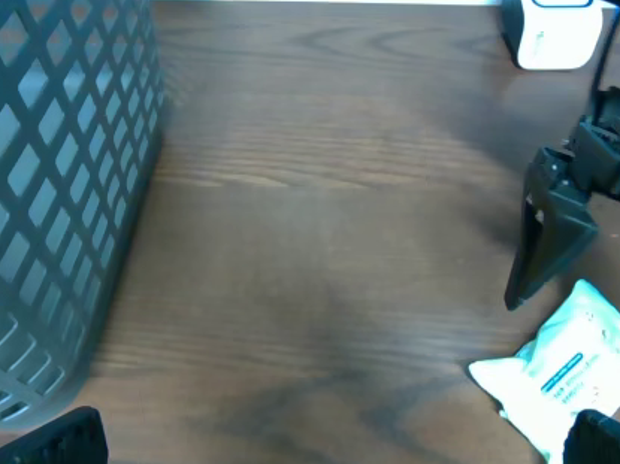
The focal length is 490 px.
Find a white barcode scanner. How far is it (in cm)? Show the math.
Location: (549, 23)
Edge pixels: (502, 32), (599, 32)
Size in pixels = 599 − 502 = 97 px
True size ≈ 10.9 cm
Distance = focal length × true size / size in pixels = 490 × 10.9 / 97 = 55.1 cm
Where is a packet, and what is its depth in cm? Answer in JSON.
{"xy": [578, 369], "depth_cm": 32.8}
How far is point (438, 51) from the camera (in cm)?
58.3
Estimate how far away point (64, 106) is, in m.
0.26
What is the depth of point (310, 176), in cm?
45.7
